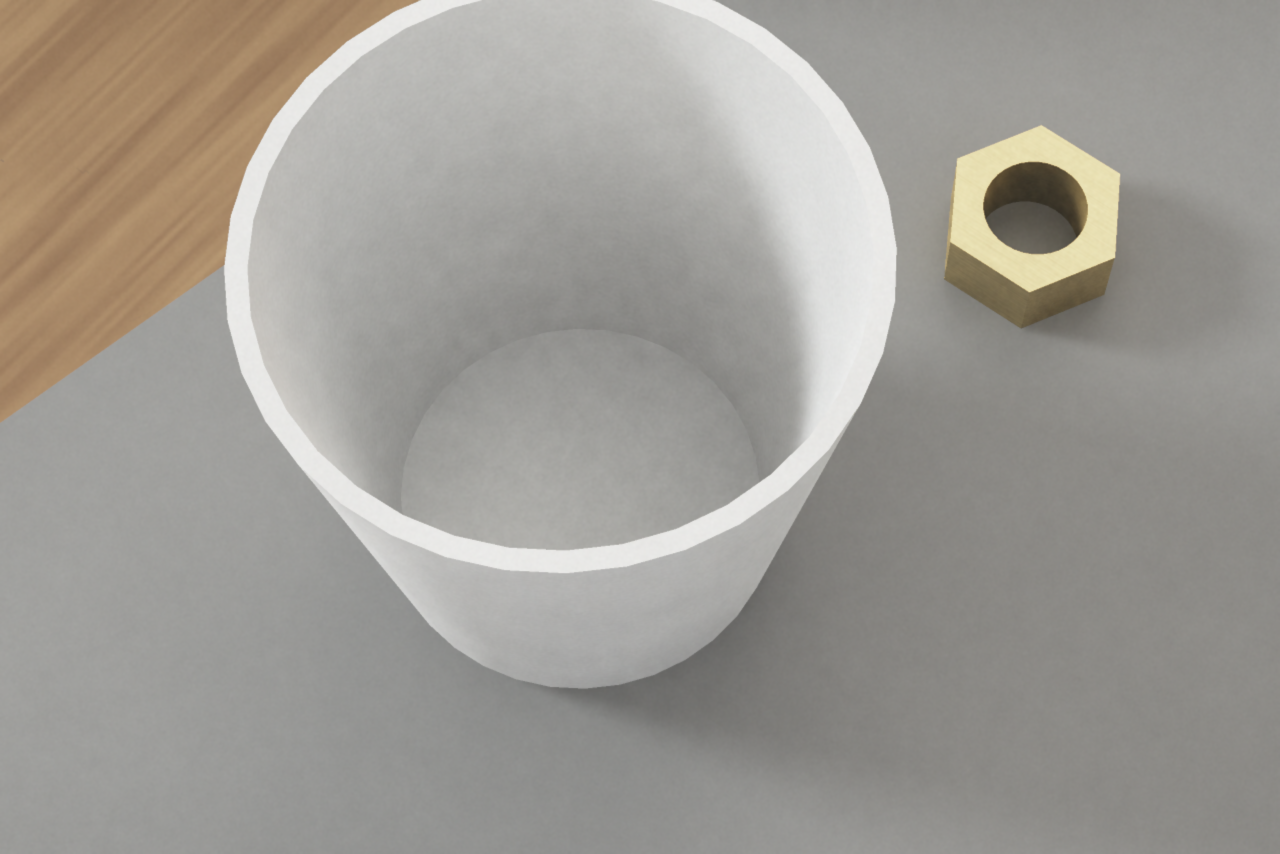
Can you estimate how wide the nut @ [1047, 183] actually is in inches? Just the number.
Answer:
1.0
